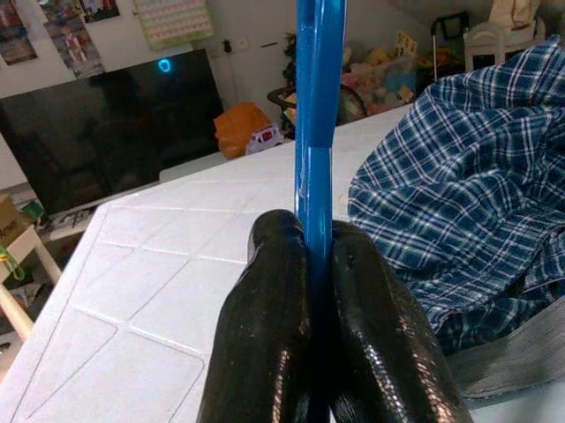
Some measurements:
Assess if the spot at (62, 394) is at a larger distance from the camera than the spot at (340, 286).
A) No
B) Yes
B

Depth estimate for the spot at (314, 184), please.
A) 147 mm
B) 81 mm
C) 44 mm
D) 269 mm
B

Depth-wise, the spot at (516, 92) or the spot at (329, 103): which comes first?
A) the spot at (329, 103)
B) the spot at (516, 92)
A

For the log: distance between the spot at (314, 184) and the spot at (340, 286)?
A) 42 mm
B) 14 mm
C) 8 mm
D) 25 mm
D

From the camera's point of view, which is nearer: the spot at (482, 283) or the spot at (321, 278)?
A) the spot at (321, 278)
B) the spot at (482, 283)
A

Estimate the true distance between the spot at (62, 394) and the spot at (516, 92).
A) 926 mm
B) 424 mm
B

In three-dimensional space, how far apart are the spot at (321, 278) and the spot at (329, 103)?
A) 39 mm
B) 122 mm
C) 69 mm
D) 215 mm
A

